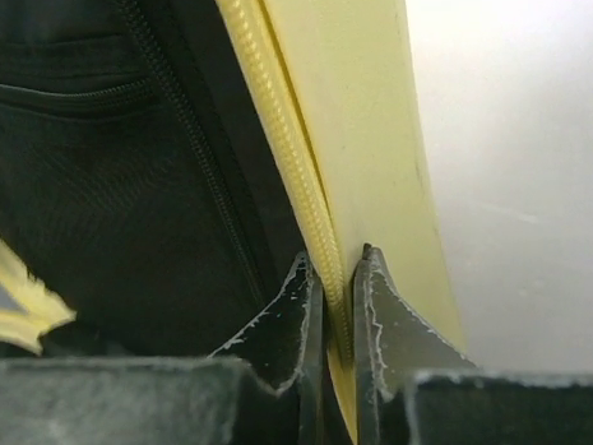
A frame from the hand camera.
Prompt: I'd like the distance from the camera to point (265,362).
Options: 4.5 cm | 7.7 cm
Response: 7.7 cm

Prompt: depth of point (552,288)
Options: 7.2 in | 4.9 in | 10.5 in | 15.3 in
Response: 15.3 in

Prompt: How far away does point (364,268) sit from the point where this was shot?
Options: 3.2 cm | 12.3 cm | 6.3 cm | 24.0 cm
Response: 12.3 cm

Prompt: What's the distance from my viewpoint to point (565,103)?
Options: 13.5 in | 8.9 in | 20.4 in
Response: 13.5 in

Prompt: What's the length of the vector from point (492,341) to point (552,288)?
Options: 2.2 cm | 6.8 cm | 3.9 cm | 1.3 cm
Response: 6.8 cm

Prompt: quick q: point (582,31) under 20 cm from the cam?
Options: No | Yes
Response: No

